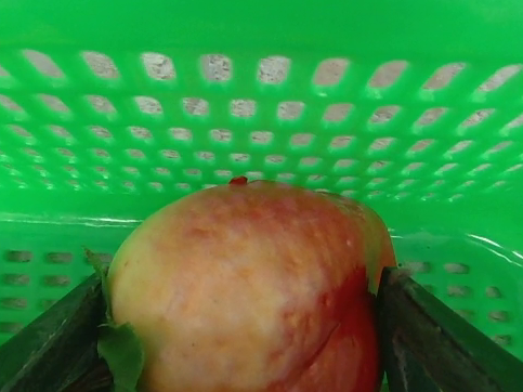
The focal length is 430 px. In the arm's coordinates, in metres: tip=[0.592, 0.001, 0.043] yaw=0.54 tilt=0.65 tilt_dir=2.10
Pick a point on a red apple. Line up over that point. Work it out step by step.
Red apple: pixel (247, 256)
Going straight down, the gripper lands at: (248, 291)
Offset right in the image ≈ 0.000 m
Offset up in the image ≈ 0.009 m
Image right, in the arm's axes = (cos(yaw), sin(yaw)) = (cos(0.54), sin(0.54)) = (0.858, 0.514)
Image up, in the arm's axes = (-sin(yaw), cos(yaw)) = (-0.514, 0.858)
Move = offset right × image right + offset up × image up = 0.000 × (0.858, 0.514) + 0.009 × (-0.514, 0.858) = (-0.005, 0.008) m
New position = tip + move = (0.592, 0.001) + (-0.005, 0.008) = (0.587, 0.009) m
Length of the move = √((-0.005)² + 0.008²) = 0.009 m
Lined up before the move (within 0.02 m)? 0.009 < 0.02, so yes
